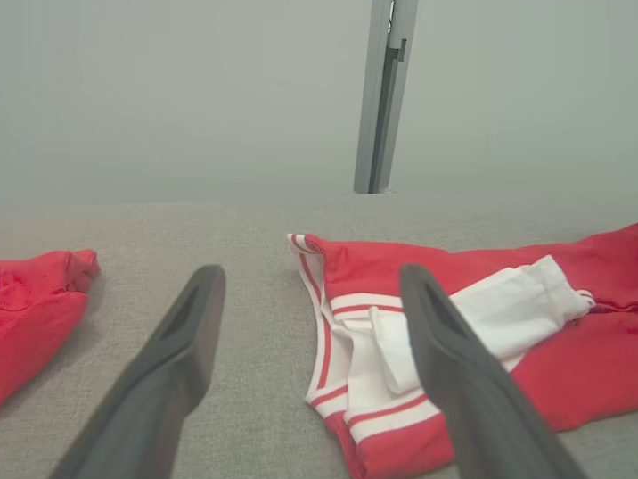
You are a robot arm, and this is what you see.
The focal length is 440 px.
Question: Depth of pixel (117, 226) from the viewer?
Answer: Approximately 38.9 cm.

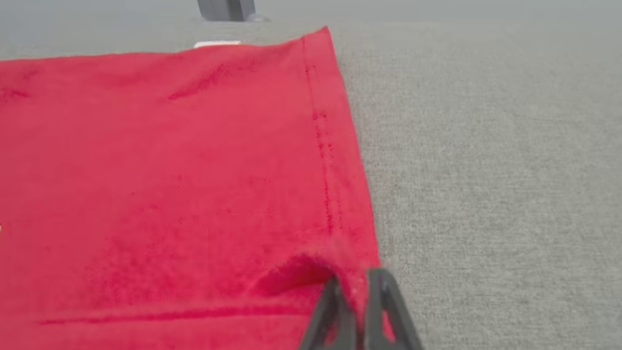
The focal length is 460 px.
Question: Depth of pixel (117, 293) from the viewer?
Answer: Approximately 14.7 cm.

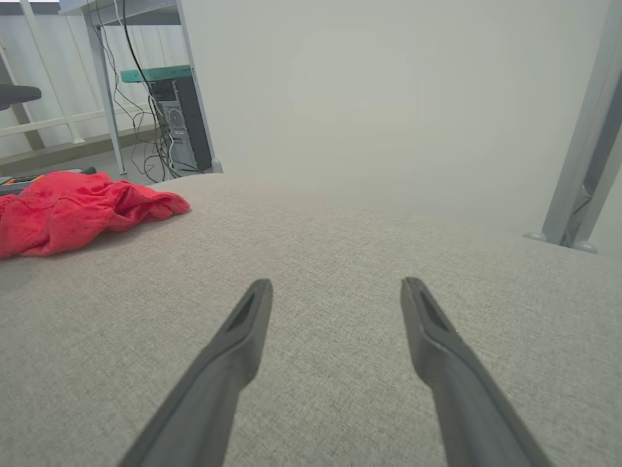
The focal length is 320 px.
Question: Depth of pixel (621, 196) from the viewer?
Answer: Approximately 43.5 cm.

